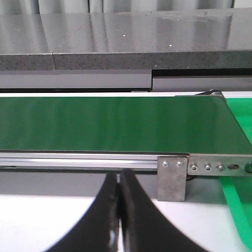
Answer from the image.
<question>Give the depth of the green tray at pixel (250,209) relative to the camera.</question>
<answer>12.0 inches</answer>
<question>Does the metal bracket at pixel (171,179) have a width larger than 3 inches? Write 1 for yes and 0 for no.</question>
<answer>0</answer>
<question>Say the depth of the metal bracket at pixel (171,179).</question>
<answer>12.0 inches</answer>
